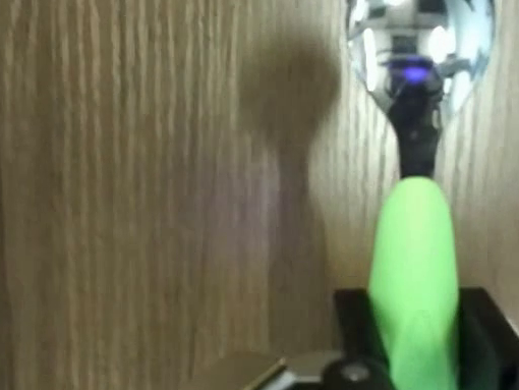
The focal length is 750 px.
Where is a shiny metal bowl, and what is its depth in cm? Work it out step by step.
Position in the image: (421, 17)
Opposite edges: (348, 50), (491, 50)
Apparent size = 491 - 348 = 143 px
Real size ~ 3.0 cm
Distance = focal length * real size / apparent size = 750 * 3.0 / 143 = 15.7 cm
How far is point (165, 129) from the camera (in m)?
0.220
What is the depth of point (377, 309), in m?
0.160
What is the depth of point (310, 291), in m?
0.232
